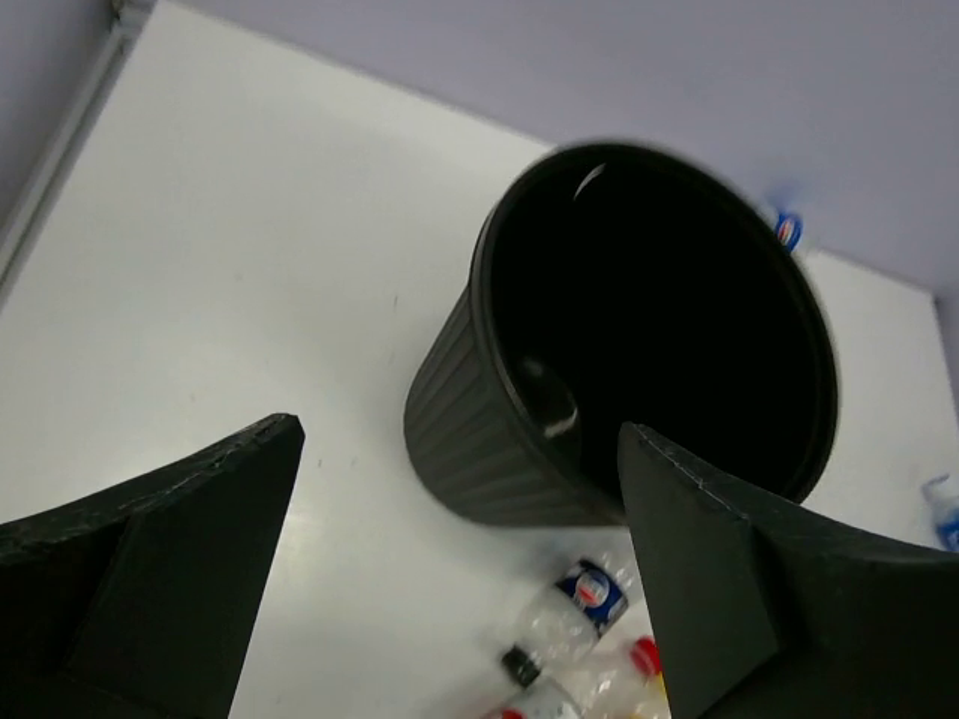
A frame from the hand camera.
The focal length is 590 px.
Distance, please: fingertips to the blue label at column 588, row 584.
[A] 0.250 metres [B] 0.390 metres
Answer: B
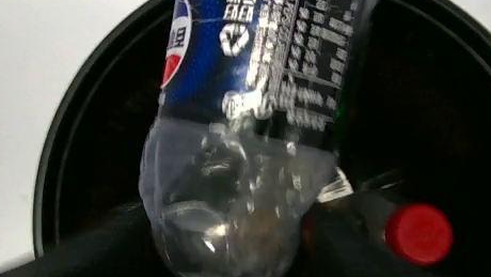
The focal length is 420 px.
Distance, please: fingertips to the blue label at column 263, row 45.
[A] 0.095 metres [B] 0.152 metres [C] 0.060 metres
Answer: C
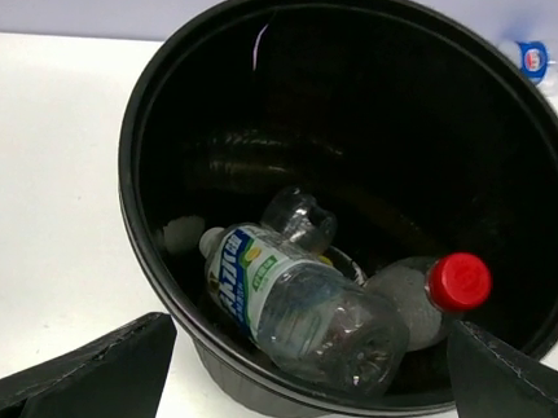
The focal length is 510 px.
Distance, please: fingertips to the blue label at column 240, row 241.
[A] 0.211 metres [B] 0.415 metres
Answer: A
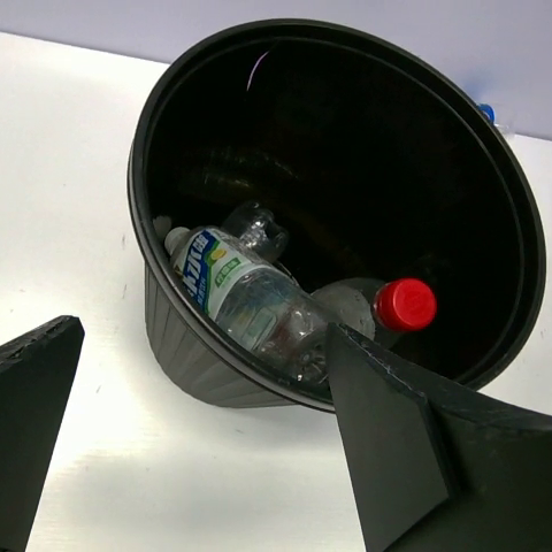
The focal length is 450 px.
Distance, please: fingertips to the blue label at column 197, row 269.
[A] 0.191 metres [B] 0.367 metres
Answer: A
